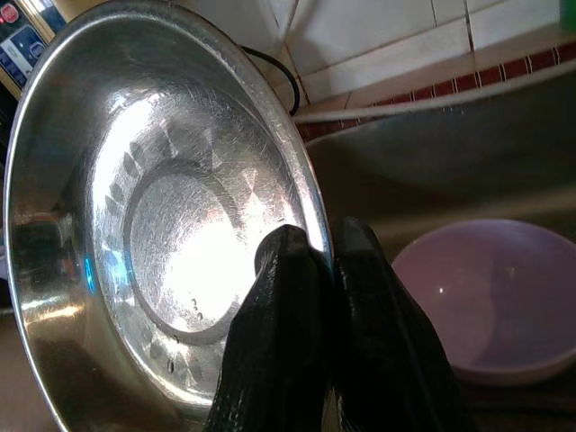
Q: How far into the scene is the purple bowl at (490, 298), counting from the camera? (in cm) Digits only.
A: 27.7
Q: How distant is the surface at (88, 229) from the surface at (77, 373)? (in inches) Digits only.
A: 2.6
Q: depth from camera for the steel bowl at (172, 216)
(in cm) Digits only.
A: 14.7
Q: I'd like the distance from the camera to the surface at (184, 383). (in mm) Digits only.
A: 152
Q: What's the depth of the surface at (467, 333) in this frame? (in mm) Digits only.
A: 266
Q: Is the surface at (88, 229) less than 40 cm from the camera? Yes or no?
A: Yes
